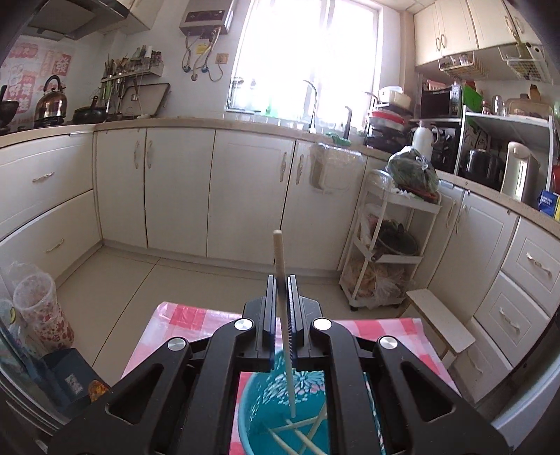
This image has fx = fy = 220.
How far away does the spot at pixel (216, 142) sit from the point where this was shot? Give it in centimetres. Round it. 91 cm.
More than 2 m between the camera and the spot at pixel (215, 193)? No.
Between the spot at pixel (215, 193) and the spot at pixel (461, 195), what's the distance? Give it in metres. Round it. 1.18 m.
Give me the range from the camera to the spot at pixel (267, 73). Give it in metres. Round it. 1.28 m.
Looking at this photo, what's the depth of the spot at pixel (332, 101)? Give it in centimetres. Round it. 138 cm.
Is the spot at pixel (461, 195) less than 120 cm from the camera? Yes.
